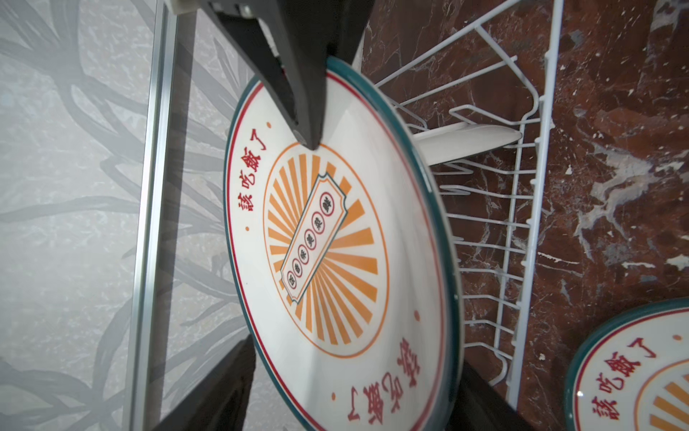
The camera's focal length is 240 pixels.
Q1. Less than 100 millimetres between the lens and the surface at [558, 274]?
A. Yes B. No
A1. B.

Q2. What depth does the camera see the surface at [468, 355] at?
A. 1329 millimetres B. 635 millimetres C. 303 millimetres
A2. C.

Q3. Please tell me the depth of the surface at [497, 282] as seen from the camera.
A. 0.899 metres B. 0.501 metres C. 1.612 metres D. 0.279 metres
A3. D.

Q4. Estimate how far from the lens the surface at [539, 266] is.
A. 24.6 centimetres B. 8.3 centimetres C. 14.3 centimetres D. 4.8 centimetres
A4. A.

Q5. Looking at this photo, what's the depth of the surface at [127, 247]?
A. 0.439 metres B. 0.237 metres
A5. A.

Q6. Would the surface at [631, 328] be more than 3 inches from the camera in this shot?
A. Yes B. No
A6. A.

